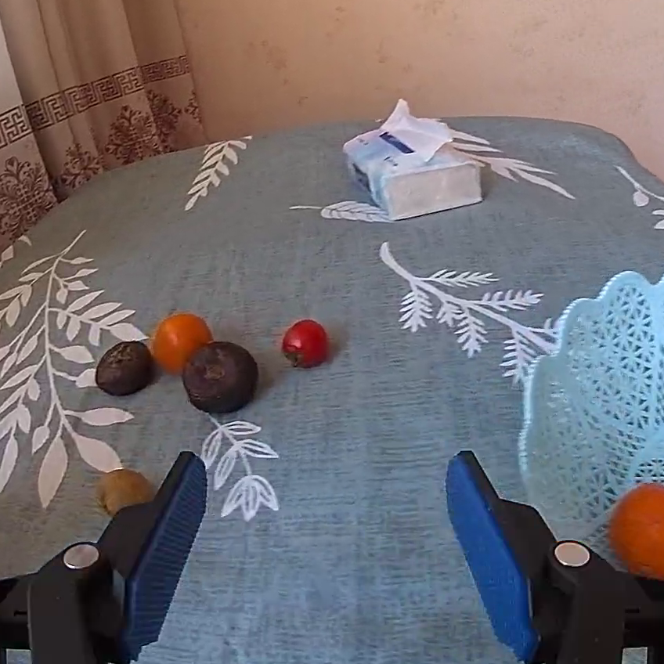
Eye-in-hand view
How far is the larger dark fruit at pixel (220, 376) from me, looking through this camera? Use inches. Answer in a sentence.
Answer:
I'd estimate 10.1 in.
What's the z-distance of the small red tomato at pixel (303, 344) from the camera? Use inches. Answer in a sentence.
Answer:
That's 10.7 in.
Hey, how wide's the larger dark fruit at pixel (220, 376)? Use inches. Tell me briefly.
Answer:
About 1.7 in.
If I drew a straight line from the small red tomato at pixel (303, 344) to the larger dark fruit at pixel (220, 376), how long would it be? Use inches. Tell me briefly.
Answer:
Looks like 2.0 in.
